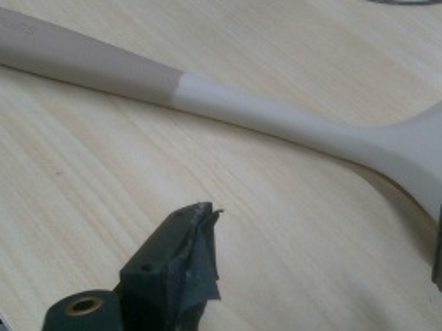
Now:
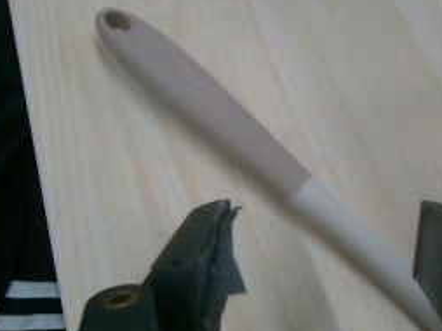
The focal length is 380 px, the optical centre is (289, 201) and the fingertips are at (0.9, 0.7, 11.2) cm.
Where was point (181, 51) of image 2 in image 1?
[15, 12]
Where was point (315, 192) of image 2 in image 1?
[193, 82]
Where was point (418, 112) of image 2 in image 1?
[272, 10]
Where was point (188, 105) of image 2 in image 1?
[44, 55]
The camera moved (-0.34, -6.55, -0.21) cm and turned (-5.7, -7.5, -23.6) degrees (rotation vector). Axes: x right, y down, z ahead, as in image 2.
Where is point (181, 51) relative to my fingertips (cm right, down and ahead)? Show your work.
Match in image 1: (15, 12)
Lens distortion: small
Corrected for the turn = (15, 12) rotated by (5.7, 7.5, 23.6) degrees = (170, -108)
Shift in y = -108 - 51 = -159 px
Pixels from centre = -108 - 201 = -309 px
Depth = (focal length × move down - pixels from centre × move ahead) / shift = (380 × (-6.55) - (-309) × (-0.21)) / (-159) = (-2489 - 64.89) / (-159) = -2553.89 / (-159) = 16.1 cm
Right of the camera = (x - centre x) × depth / focal length = (181 - 289) × 16.1 / 380 = -4.6 cm
Down from the camera = (y - centre y) × depth / focal length = (51 - 201) × 16.1 / 380 = -6.4 cm
From the fingertips = (right, down, depth) - fingertips = (-4.6, -6.4, 16.1) - (0.9, 0.7, 11.2) = (-5.5, -7.1, 4.9) cm
Would the fingertips close on that exact spot? no
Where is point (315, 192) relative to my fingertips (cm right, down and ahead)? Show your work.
Match in image 1: (193, 82)
Lens distortion: small
Corrected for the turn = (193, 82) rotated by (5.7, 7.5, 23.6) degrees = (305, 23)
Shift in y = 23 - 192 = -169 px
Pixels from centre = 23 - 201 = -178 px
Depth = (focal length × move down - pixels from centre × move ahead) / shift = (380 × (-6.55) - (-178) × (-0.21)) / (-169) = (-2489 - 37.38) / (-169) = -2526.38 / (-169) = 14.9 cm
Right of the camera = (x - centre x) × depth / focal length = (315 - 289) × 14.9 / 380 = 1.0 cm
Down from the camera = (y - centre y) × depth / focal length = (192 - 201) × 14.9 / 380 = -0.4 cm
From the fingertips = (right, down, depth) - fingertips = (1.0, -0.4, 14.9) - (0.9, 0.7, 11.2) = (0.1, -1.1, 3.7) cm
Would the fingertips close on that exact spot? no
